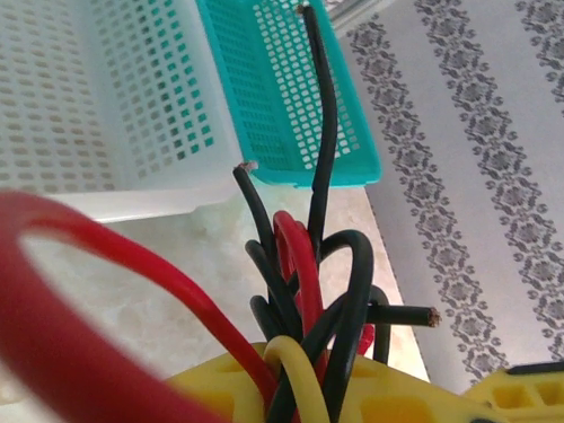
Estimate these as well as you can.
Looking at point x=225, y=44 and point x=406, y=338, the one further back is point x=406, y=338.
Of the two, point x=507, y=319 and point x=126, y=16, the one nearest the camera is point x=126, y=16.
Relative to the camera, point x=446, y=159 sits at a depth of 734 mm.
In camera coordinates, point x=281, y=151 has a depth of 579 mm.
